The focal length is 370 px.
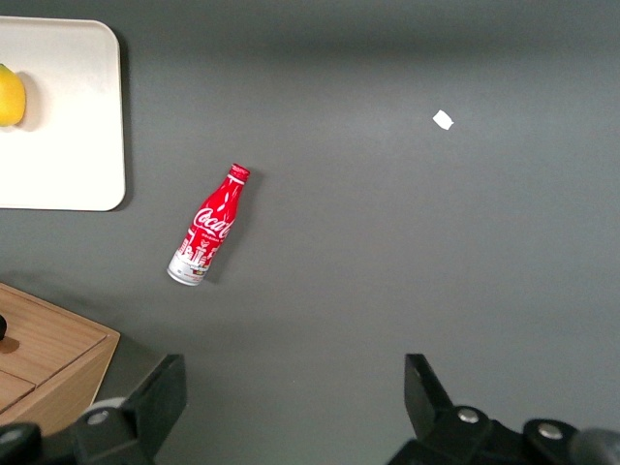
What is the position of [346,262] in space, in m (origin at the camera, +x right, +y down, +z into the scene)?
(0.050, 0.046, 0.585)

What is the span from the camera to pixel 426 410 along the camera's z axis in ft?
0.34

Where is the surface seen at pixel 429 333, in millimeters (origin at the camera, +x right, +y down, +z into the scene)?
(186, 164, 604)

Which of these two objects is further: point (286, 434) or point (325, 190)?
point (286, 434)

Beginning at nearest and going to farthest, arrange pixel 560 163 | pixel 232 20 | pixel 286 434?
pixel 232 20
pixel 560 163
pixel 286 434

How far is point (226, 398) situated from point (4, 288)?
0.39 meters

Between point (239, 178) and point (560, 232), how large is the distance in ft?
1.65

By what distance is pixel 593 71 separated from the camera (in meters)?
0.55

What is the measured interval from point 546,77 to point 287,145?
0.40 meters

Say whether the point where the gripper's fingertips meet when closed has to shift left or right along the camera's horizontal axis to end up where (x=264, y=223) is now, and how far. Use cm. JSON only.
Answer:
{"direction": "left", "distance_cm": 6.6}

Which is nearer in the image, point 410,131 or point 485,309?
point 410,131

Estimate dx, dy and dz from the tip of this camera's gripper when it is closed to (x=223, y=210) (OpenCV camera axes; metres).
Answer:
(-0.119, -0.085, 0.372)

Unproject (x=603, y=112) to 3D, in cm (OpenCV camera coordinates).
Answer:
(43.7, -18.2, 56.0)

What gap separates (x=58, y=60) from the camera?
535 mm

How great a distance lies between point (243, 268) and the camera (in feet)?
1.92

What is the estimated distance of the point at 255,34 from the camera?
1.759 ft

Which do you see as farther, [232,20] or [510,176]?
[510,176]

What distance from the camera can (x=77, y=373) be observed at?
48.7 centimetres

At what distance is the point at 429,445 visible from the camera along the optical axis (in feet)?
0.27

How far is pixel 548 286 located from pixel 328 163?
15.96 inches

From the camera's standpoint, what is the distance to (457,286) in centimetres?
59.3

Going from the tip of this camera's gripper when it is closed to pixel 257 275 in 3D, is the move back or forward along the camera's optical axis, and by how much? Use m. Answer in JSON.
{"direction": "forward", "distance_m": 0.431}

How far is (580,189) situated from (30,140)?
84.1 centimetres

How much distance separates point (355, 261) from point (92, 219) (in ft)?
1.34

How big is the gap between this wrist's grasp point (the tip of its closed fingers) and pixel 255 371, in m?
0.49

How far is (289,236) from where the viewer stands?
578mm

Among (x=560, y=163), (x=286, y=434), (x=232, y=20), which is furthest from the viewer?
(x=286, y=434)
